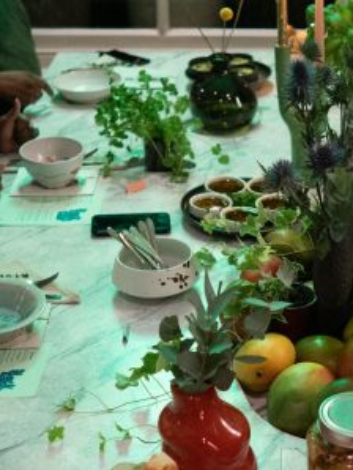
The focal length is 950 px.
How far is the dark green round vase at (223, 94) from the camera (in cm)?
253.7
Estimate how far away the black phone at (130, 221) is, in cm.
207.6
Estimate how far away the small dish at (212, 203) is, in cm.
211.3
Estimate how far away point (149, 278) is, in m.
1.779
